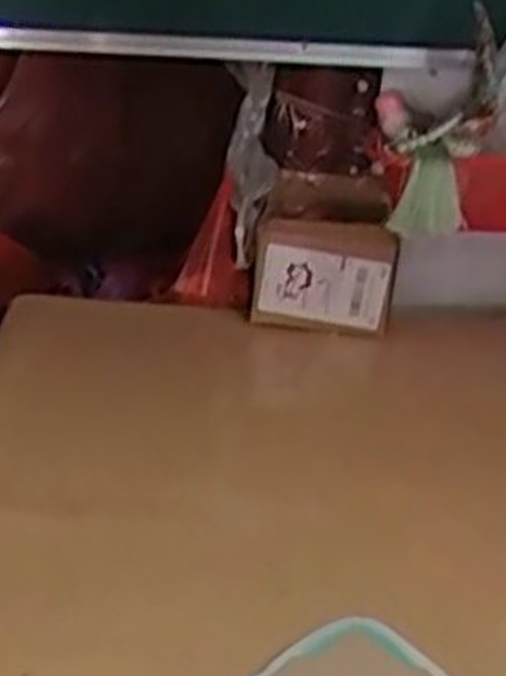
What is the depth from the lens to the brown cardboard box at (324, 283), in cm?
112.6
